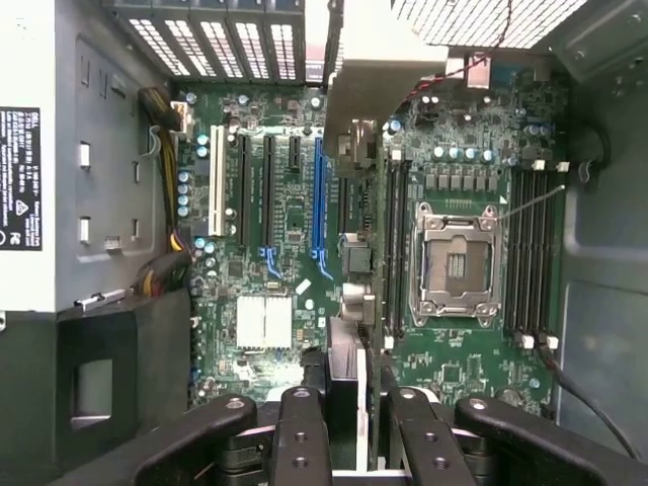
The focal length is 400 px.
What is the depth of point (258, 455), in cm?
9.7
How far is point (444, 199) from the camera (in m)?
0.33
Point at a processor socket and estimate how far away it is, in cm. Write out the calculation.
Location: (456, 252)
Edge pixels: (453, 316), (457, 216)
Size in pixels = √((457 − 453)² + (316 − 216)²) = 100 px
Actual size ≈ 8.3 cm
Distance from the camera = focal length × actual size ÷ size in pixels = 400 × 8.3 ÷ 100 = 33.2 cm
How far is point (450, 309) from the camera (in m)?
0.33
